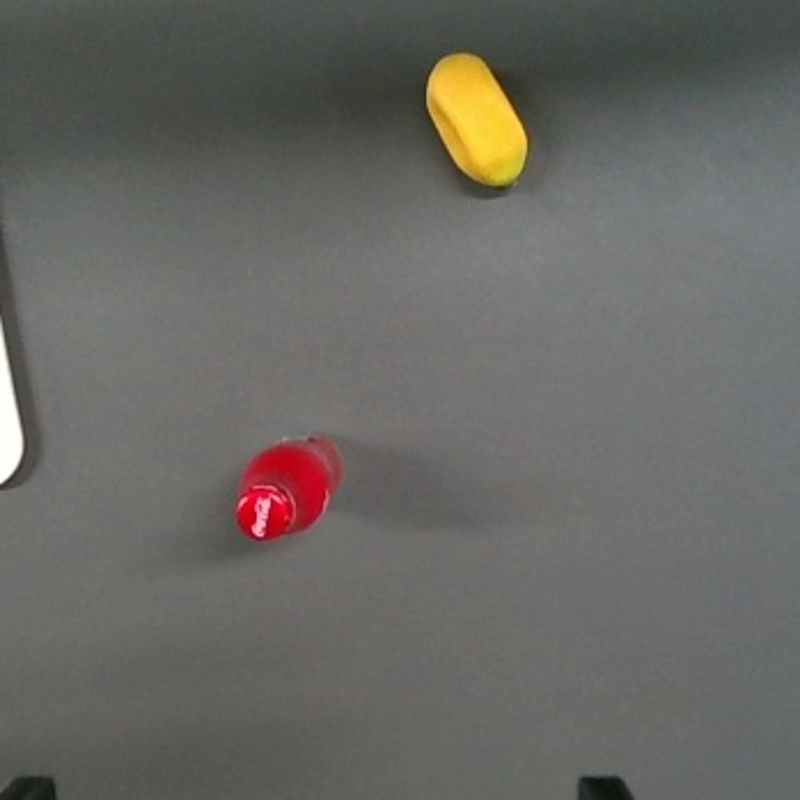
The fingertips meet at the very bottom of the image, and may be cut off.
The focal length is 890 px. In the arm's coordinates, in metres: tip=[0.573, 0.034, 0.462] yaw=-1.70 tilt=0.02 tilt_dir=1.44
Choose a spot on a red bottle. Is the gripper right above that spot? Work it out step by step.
Red bottle: at (285, 491)
Where the gripper would land: (367, 479)
Offset right in the picture: about -0.040 m
Offset up in the picture: about 0.012 m
Picture right, in the arm's axes = (cos(yaw), sin(yaw)) = (cos(-1.70), sin(-1.70)) = (-0.129, -0.992)
Picture up, in the arm's axes = (-sin(yaw), cos(yaw)) = (0.992, -0.129)
Move = offset right * picture right + offset up * picture up = -0.040 * (-0.129, -0.992) + 0.012 * (0.992, -0.129) = (0.017, 0.038) m
Target = tip + move = (0.573, 0.034) + (0.017, 0.038) = (0.590, 0.072) m
Distance to move = sqrt(0.017^2 + 0.038^2) = 0.042 m
Lined up (within 0.02 m)? 0.042 >= 0.02, so no
